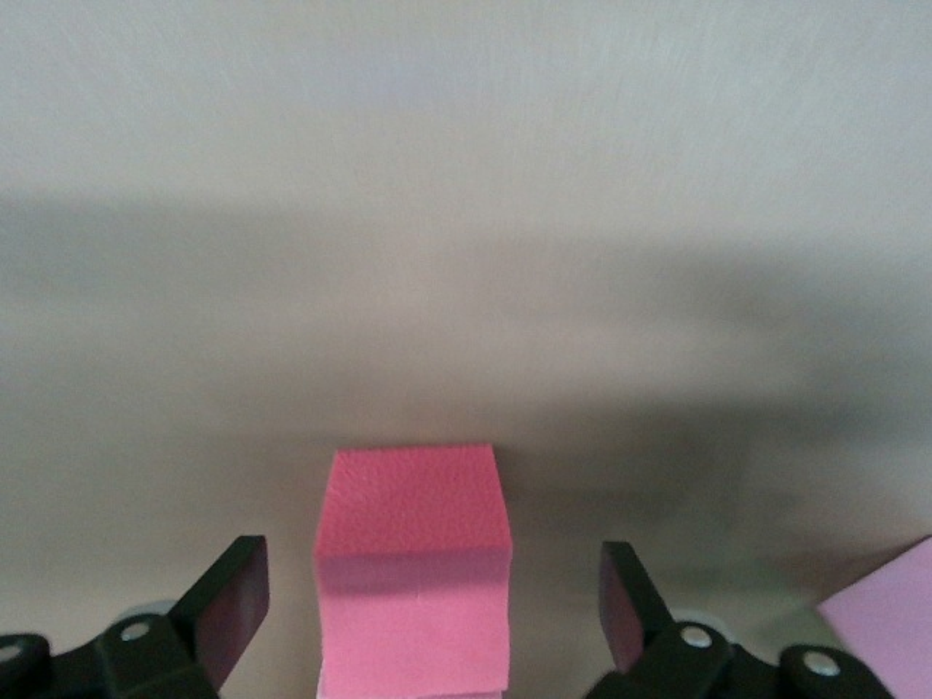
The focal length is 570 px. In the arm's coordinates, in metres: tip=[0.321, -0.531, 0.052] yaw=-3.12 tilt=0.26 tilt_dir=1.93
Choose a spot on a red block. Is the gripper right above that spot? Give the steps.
Red block: at (415, 575)
Where the gripper would land: (435, 569)
Gap right in the picture ≈ -0.006 m
Gap up in the picture ≈ 0.002 m
Picture right, in the arm's axes = (cos(yaw), sin(yaw)) = (cos(-3.12), sin(-3.12)) = (-1.000, -0.022)
Picture up, in the arm's axes = (-sin(yaw), cos(yaw)) = (0.022, -1.000)
Move = gap right × picture right + gap up × picture up = -0.006 × (-1.000, -0.022) + 0.002 × (0.022, -1.000) = (0.006, -0.002) m
Target = tip + move = (0.321, -0.531) + (0.006, -0.002) = (0.327, -0.533) m
Distance to move = √(0.006² + (-0.002)²) = 0.006 m
Lined up (within 0.02 m)? 0.006 < 0.02, so yes
